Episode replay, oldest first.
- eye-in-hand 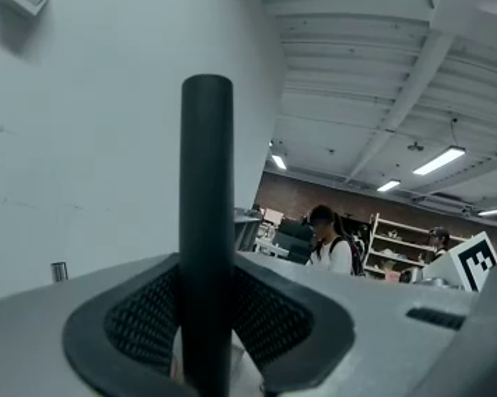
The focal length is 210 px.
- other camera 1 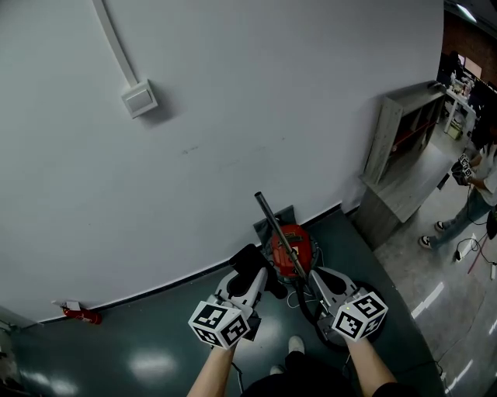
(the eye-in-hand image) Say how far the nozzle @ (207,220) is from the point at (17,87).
0.51m

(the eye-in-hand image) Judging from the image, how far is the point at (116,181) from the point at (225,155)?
0.62m

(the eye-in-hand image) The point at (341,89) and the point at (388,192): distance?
4.85m

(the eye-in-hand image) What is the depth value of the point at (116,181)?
0.57m

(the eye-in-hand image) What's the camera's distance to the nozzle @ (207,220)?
0.08m

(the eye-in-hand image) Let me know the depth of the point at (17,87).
0.23m

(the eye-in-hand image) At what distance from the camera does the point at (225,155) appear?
0.08m

